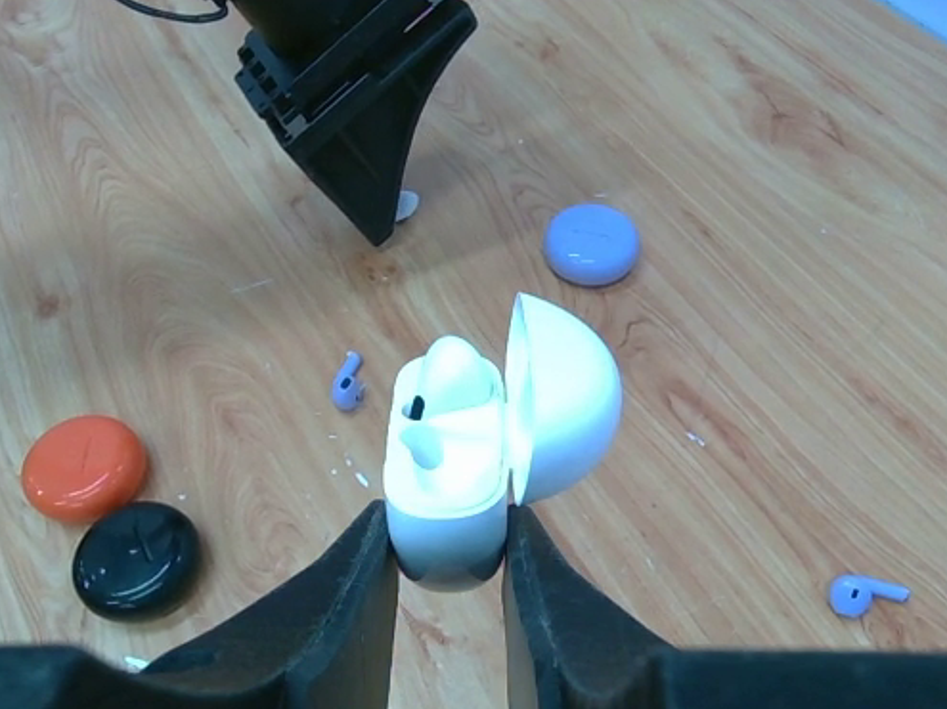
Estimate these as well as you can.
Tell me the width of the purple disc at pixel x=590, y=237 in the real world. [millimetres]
Roughly 49 millimetres.

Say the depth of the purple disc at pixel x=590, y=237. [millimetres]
381 millimetres from the camera.

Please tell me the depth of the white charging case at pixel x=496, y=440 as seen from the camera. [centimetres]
Maybe 12.4 centimetres.

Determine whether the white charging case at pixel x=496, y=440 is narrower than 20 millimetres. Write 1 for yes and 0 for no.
0

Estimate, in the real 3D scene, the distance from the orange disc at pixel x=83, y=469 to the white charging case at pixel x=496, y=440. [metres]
I'd say 0.250 metres.

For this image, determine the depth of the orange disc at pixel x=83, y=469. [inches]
The orange disc at pixel x=83, y=469 sits about 12.1 inches away.

